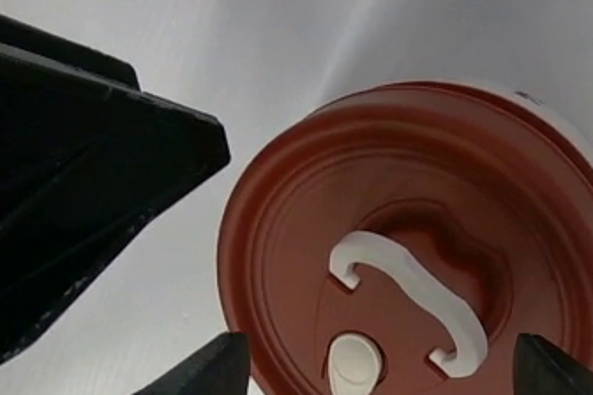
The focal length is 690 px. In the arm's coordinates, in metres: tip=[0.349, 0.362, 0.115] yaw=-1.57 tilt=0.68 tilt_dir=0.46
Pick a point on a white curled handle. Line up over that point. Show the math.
White curled handle: pixel (369, 249)
Going straight down, the gripper lands at: (424, 296)
Error right in the picture ~ -0.009 m
Error up in the picture ~ 0.016 m
Picture right, in the arm's axes = (cos(yaw), sin(yaw)) = (cos(-1.57), sin(-1.57)) = (0.001, -1.000)
Picture up, in the arm's axes = (-sin(yaw), cos(yaw)) = (1.000, 0.001)
Move = error right * picture right + error up * picture up = -0.009 * (0.001, -1.000) + 0.016 * (1.000, 0.001) = (0.016, 0.009) m
Goal = tip + move = (0.349, 0.362) + (0.016, 0.009) = (0.365, 0.371) m
Length of the move = sqrt(0.016**2 + 0.009**2) = 0.018 m
Lined up to begin with (within 0.02 m)? 0.018 < 0.02, so yes
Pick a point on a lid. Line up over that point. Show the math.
Lid: pixel (420, 226)
Going straight down, the gripper lands at: (424, 296)
Error right in the picture ~ -0.001 m
Error up in the picture ~ 0.019 m
Picture right, in the arm's axes = (cos(yaw), sin(yaw)) = (cos(-1.57), sin(-1.57)) = (0.001, -1.000)
Picture up, in the arm's axes = (-sin(yaw), cos(yaw)) = (1.000, 0.001)
Move = error right * picture right + error up * picture up = -0.001 * (0.001, -1.000) + 0.019 * (1.000, 0.001) = (0.019, 0.001) m
Goal = tip + move = (0.349, 0.362) + (0.019, 0.001) = (0.368, 0.363) m
Length of the move = sqrt(0.019**2 + 0.001**2) = 0.019 m
Lined up to begin with (within 0.02 m)? 0.019 < 0.02, so yes
